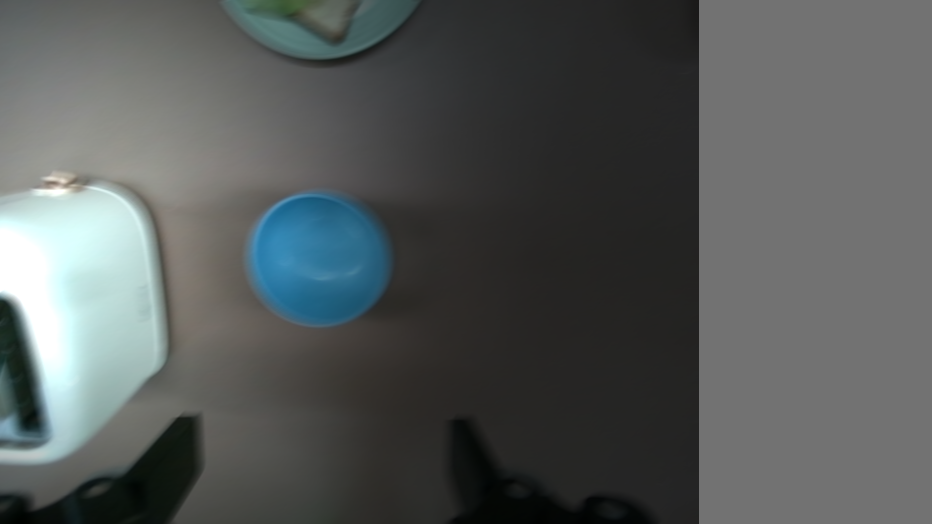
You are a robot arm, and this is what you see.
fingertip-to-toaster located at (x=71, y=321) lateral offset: 8 in left
